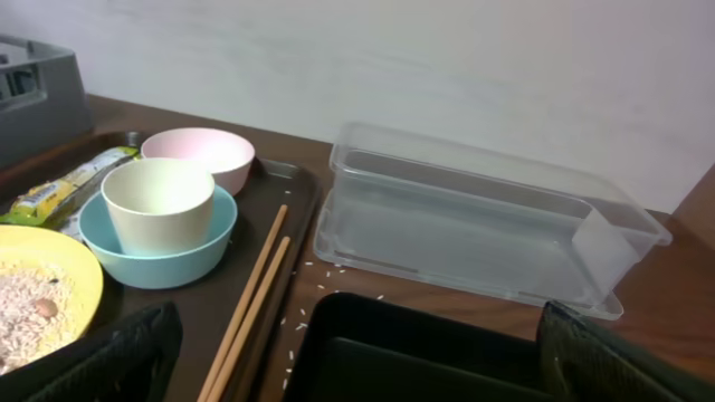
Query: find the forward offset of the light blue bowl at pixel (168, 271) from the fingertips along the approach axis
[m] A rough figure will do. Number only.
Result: 0.16
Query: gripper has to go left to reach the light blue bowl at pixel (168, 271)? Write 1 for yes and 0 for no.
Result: 1
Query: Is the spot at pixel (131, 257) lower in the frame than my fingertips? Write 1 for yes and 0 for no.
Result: 0
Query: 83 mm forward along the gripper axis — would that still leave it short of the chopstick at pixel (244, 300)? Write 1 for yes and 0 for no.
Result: 1
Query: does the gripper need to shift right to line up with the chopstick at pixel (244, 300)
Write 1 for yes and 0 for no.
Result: 0
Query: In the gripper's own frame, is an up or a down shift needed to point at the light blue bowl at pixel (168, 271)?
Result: down
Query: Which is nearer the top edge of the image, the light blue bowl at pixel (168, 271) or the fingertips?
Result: the light blue bowl at pixel (168, 271)
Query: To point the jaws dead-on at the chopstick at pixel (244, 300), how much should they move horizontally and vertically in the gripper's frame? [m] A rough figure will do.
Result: 0.09 to the left; 0.13 down
